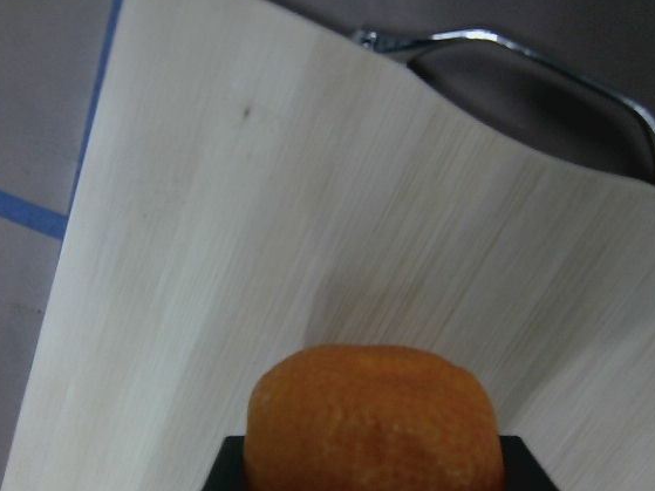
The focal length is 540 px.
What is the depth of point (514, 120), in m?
0.167
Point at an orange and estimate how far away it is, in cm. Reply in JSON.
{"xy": [374, 445], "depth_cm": 12.1}
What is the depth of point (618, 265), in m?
0.170
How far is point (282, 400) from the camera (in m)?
0.134
